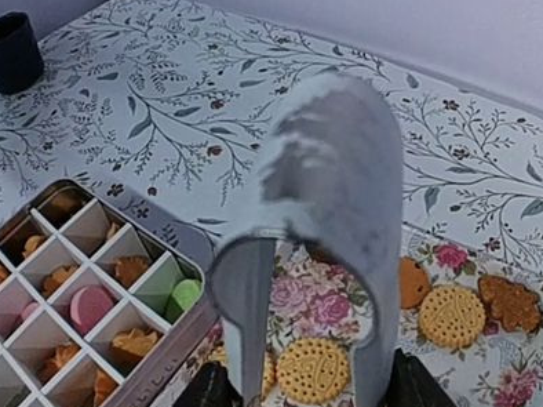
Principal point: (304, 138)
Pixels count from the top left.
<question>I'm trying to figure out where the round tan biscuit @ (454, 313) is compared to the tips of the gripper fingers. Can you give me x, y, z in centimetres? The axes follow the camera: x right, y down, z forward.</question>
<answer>(10.4, 7.0, 20.8)</answer>
